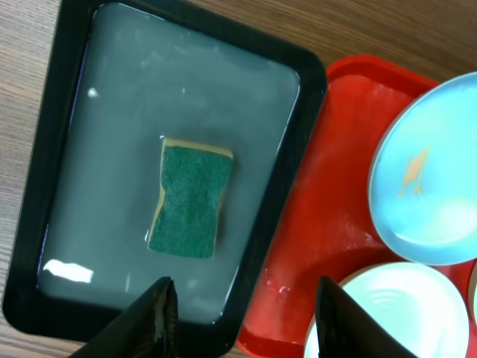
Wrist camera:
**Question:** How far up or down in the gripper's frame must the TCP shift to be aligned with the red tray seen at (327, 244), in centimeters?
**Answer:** down by 12.2 cm

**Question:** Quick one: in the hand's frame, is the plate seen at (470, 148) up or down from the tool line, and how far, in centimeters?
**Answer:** down by 3.5 cm

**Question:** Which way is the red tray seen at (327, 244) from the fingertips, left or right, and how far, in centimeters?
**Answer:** right by 7.8 cm

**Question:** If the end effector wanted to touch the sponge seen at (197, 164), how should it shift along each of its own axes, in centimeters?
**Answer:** left by 3.8 cm, down by 2.6 cm, forward by 15.6 cm

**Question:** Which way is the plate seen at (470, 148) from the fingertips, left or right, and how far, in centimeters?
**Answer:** right by 21.3 cm

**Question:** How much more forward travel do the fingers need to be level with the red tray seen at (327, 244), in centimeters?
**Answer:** 18.4 cm

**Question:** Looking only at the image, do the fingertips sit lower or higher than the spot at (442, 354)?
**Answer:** higher

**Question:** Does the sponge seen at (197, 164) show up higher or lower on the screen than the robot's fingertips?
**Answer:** higher

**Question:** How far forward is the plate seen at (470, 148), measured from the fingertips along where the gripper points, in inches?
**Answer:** 8.5 in

